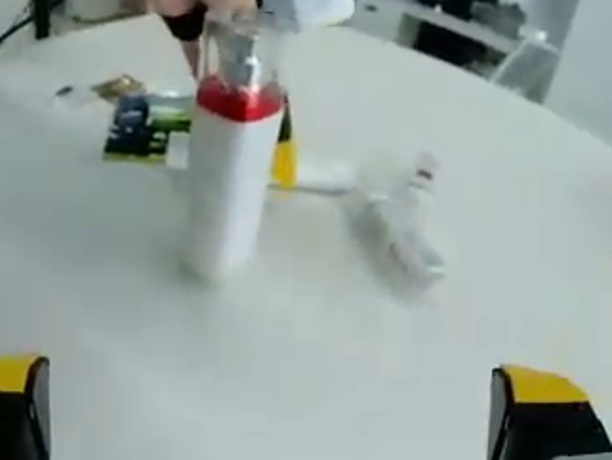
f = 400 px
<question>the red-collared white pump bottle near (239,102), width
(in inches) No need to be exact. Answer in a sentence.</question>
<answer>For the red-collared white pump bottle near (239,102), the width is 2 inches.</answer>
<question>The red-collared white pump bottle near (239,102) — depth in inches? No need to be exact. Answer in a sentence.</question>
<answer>Measured from the camera, the red-collared white pump bottle near (239,102) is 8 inches away.</answer>
